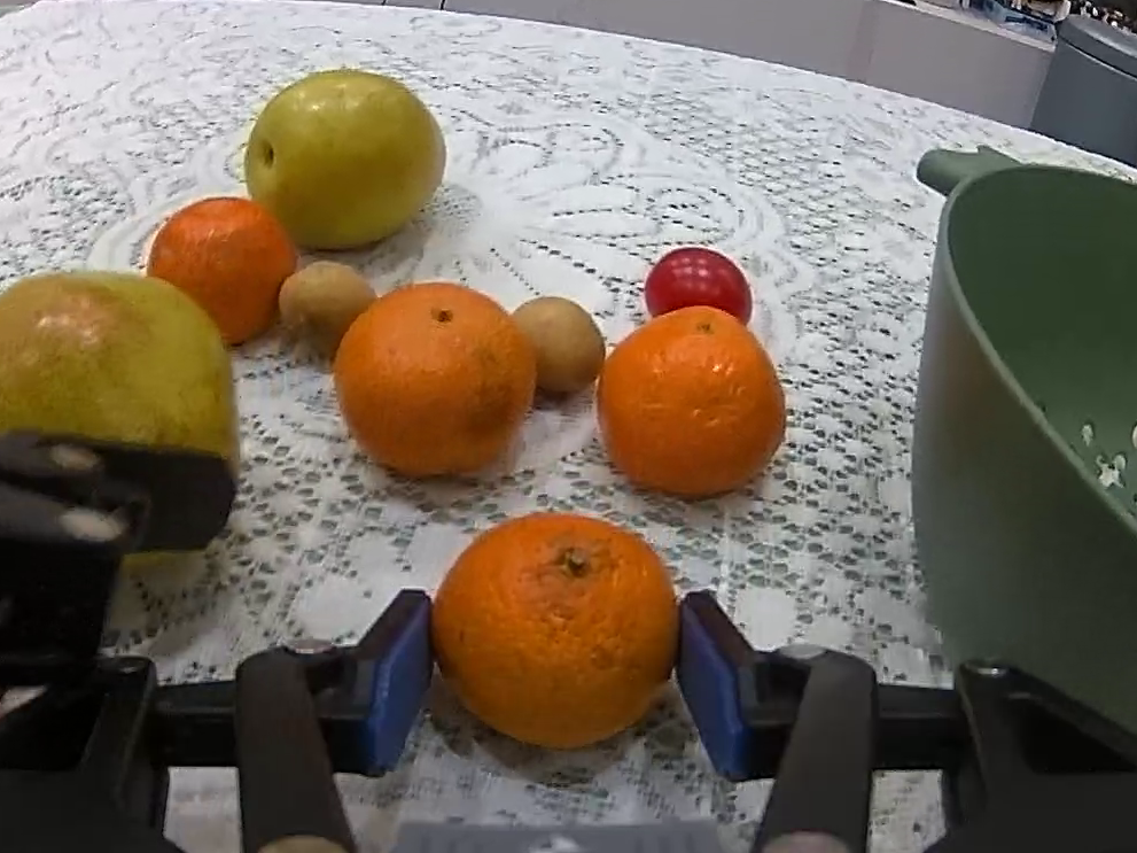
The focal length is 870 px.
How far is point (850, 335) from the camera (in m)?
0.27
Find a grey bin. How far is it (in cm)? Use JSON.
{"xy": [1108, 97], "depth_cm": 112.4}
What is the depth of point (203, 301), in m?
0.22
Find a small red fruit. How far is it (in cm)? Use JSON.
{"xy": [687, 278], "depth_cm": 24.5}
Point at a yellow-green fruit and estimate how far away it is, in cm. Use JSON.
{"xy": [343, 154], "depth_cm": 24.3}
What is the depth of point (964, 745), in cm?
7.9
